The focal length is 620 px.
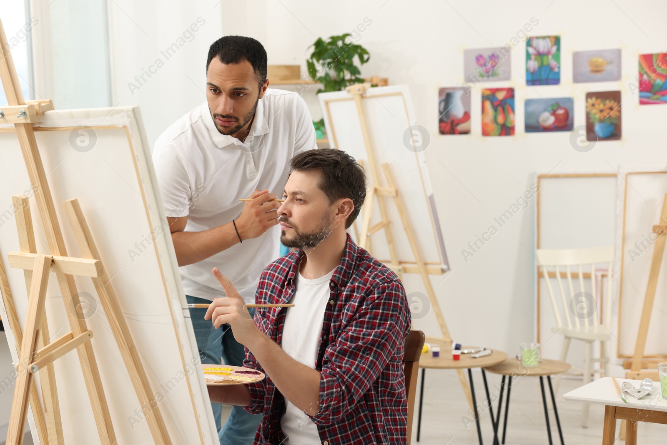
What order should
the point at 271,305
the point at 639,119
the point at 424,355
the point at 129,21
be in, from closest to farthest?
the point at 271,305 → the point at 424,355 → the point at 129,21 → the point at 639,119

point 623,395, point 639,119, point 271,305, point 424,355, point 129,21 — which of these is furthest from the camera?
point 639,119

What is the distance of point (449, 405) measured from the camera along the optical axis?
11.9ft

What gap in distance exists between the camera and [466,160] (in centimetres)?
423

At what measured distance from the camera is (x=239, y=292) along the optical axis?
2012 mm

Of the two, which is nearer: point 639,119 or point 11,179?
point 11,179

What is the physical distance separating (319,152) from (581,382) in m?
3.21

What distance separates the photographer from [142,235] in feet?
3.54

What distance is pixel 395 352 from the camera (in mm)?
1377

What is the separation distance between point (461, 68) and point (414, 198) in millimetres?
1652

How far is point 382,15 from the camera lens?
429 cm

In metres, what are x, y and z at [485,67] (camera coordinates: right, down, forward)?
(1.02, -1.05, 4.18)

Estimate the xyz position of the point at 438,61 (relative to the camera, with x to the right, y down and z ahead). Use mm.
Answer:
(715, -1095, 4230)

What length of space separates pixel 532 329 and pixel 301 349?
309 centimetres

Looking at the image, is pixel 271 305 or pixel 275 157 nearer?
pixel 271 305

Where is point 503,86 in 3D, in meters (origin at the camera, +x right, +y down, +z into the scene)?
(1.15, -0.91, 4.18)

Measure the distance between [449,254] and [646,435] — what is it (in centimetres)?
165

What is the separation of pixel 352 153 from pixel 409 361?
1.66m

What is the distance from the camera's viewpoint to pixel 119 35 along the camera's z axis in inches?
132

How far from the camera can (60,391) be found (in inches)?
54.6

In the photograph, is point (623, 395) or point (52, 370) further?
point (623, 395)

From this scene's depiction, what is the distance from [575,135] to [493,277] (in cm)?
108

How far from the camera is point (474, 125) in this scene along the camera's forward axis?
4211 mm
